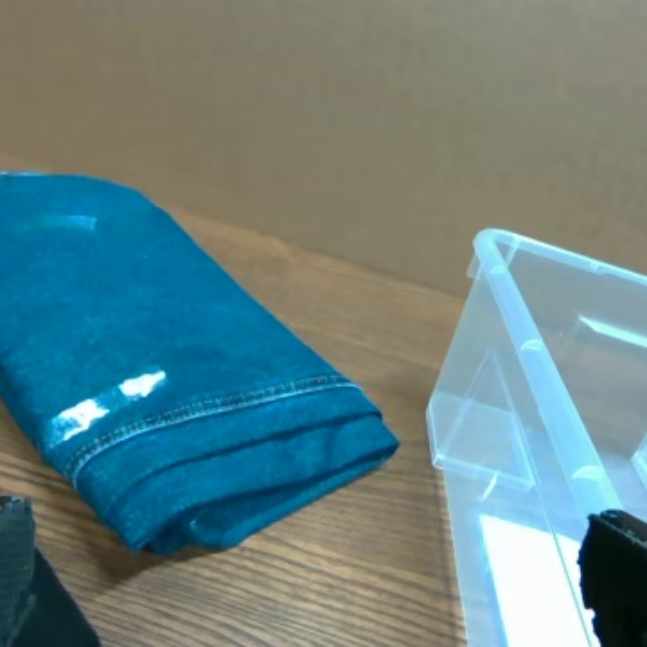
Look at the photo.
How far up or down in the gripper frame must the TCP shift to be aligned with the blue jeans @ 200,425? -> 0.098 m down
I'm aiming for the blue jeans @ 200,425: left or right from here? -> left
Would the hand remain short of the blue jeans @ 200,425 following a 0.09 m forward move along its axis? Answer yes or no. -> yes
